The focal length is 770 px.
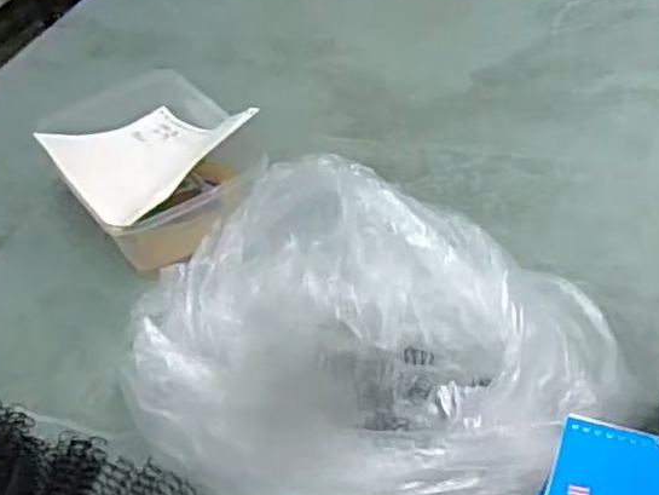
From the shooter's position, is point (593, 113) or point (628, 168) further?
point (593, 113)

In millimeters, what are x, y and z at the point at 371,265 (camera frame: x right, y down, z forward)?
(30, 13, 540)

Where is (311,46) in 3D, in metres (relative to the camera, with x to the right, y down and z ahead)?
(-0.021, -0.252, 0.995)

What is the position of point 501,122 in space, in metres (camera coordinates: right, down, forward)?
(0.183, -0.132, 0.817)

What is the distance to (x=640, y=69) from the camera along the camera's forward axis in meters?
0.859

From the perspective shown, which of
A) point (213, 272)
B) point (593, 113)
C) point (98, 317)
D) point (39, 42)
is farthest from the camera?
point (39, 42)

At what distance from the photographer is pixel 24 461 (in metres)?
0.528

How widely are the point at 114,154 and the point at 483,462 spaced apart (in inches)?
19.88

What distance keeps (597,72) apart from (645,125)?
0.123 metres

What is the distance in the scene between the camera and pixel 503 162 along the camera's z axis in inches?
30.03

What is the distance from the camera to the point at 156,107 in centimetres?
85.9

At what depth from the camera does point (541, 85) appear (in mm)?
869

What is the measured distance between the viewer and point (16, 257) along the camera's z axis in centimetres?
76.0

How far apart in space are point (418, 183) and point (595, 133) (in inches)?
7.64

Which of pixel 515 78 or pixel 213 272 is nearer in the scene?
pixel 213 272

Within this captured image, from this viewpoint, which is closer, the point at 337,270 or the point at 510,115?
the point at 337,270

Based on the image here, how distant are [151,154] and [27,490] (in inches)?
14.91

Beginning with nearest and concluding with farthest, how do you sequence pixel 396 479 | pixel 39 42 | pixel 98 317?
pixel 396 479 → pixel 98 317 → pixel 39 42

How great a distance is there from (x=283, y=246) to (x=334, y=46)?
1.522 ft

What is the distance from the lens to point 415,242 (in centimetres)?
52.4

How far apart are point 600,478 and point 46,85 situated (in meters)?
0.816

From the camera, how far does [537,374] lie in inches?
18.56

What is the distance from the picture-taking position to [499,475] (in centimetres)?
44.6
